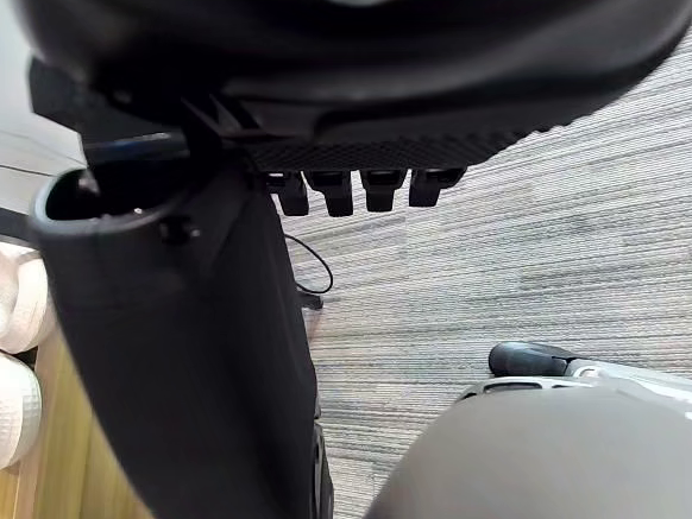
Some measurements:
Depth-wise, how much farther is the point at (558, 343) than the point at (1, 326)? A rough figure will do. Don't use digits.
twenty-two centimetres

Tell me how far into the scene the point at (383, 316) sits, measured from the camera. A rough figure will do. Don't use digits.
sixty-six centimetres

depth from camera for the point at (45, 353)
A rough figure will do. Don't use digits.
thirty-one centimetres

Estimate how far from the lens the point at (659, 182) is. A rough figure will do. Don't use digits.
fifty-one centimetres

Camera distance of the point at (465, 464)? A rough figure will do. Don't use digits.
nine centimetres

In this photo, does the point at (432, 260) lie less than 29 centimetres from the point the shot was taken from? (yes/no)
no

